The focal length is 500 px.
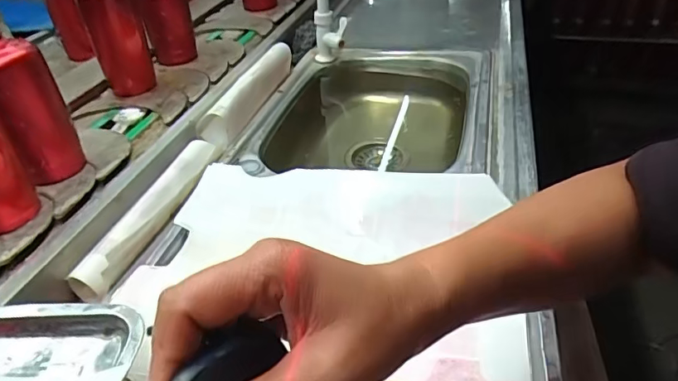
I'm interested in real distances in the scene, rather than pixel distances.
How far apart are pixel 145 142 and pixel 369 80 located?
1.576 ft

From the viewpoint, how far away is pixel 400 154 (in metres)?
0.801

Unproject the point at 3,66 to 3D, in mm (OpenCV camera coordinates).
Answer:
(-376, -139, 560)

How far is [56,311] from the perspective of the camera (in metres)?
0.398

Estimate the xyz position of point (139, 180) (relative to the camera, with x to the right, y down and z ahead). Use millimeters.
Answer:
(-242, -13, 608)

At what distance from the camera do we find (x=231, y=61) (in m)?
0.960

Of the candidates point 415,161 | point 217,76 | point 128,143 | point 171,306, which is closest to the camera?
point 171,306

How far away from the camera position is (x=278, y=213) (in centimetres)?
57.0

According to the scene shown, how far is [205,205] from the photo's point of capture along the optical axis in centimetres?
58.4

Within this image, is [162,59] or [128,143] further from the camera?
[162,59]

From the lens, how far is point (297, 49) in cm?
106.3

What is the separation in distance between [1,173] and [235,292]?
1.604ft

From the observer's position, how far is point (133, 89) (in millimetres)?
876

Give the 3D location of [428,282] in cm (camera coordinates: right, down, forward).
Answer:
(4.3, 4.4, 23.8)

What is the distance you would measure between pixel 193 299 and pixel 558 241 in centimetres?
21.3

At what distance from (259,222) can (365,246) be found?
12.4 cm

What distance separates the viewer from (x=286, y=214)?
569 mm

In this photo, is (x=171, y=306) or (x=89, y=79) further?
(x=89, y=79)

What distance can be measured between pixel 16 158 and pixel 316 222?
13.53 inches

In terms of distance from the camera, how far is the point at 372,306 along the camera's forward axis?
208mm

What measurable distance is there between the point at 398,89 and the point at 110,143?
567 millimetres

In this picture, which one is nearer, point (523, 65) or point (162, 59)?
point (523, 65)

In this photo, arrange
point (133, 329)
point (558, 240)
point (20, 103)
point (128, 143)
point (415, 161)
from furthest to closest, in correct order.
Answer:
point (415, 161) → point (128, 143) → point (20, 103) → point (133, 329) → point (558, 240)
